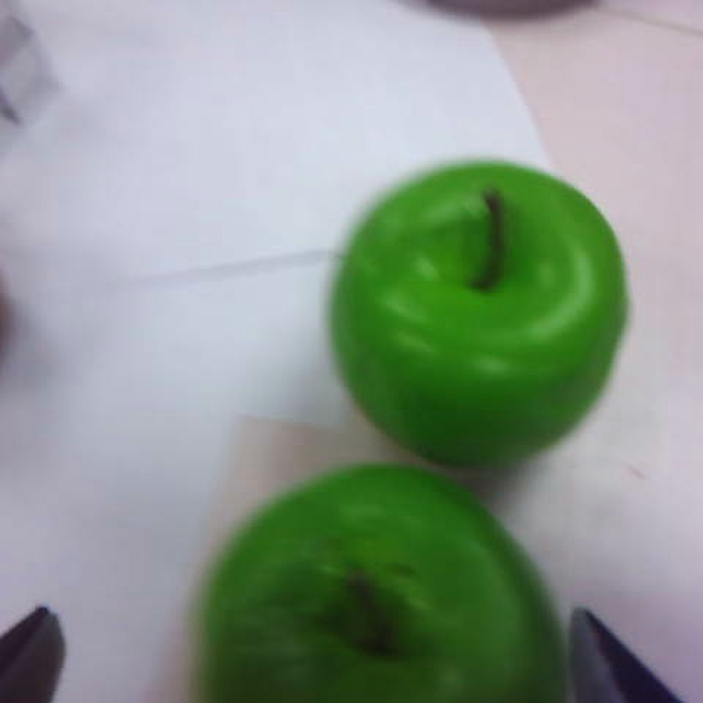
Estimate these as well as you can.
Would tapping the apple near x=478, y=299 from the right move it closer to the middle of the image?
Yes

After exchanging the two side halves of this picture, would the left half contain the apple?
Yes

